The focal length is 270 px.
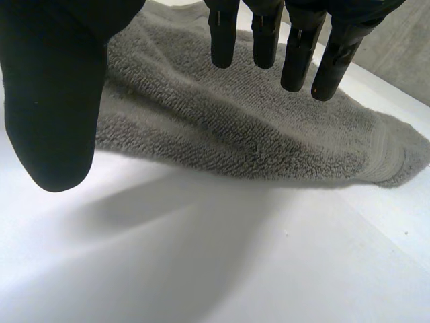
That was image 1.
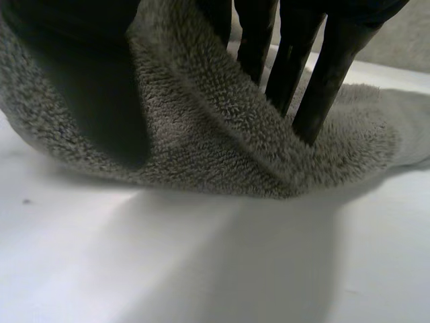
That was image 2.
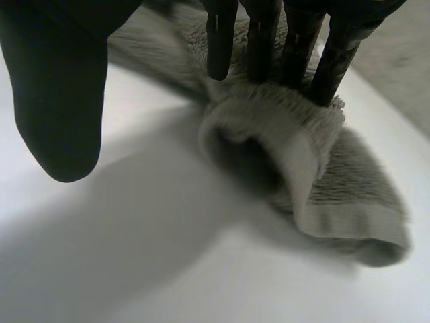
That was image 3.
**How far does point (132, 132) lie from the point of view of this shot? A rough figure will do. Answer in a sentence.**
Looking through the camera, point (132, 132) is about 170 mm away.

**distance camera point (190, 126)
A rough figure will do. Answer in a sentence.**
Point (190, 126) appears at a camera distance of 197 mm.

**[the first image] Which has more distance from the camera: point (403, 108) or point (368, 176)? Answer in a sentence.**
Of point (368, 176) and point (403, 108), the one sitting further away is point (403, 108).

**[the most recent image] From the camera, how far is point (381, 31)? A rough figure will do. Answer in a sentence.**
Relative to the camera, point (381, 31) sits at a depth of 560 mm.

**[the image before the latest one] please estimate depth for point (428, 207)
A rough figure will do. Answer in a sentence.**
Point (428, 207) sits 146 mm from the camera.

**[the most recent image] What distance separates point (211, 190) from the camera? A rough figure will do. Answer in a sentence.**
Point (211, 190) has a depth from the camera of 172 mm.

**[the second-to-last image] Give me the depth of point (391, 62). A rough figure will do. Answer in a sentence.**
The distance between the lens and point (391, 62) is 562 mm.

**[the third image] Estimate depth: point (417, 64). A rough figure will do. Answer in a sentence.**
The z-distance from the camera to point (417, 64) is 538 mm.

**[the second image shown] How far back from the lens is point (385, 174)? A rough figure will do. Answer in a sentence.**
Looking through the camera, point (385, 174) is about 158 mm away.

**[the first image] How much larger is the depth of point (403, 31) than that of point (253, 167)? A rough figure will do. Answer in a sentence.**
Point (403, 31) is more remote from the camera than point (253, 167) by 381 mm.

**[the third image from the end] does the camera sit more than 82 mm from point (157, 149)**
yep

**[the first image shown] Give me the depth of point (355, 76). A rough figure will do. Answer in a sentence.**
Point (355, 76) lies at roughly 576 mm from the camera.

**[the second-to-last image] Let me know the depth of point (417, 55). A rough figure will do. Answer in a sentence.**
Seen from the camera, point (417, 55) lies at a depth of 533 mm.

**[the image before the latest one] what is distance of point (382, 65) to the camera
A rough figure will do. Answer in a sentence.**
The camera sees point (382, 65) at a depth of 565 mm.

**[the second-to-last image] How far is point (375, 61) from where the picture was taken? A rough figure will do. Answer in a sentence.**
Point (375, 61) is at a depth of 579 mm.

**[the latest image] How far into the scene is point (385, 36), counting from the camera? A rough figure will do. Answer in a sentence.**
Point (385, 36) appears at a camera distance of 558 mm.

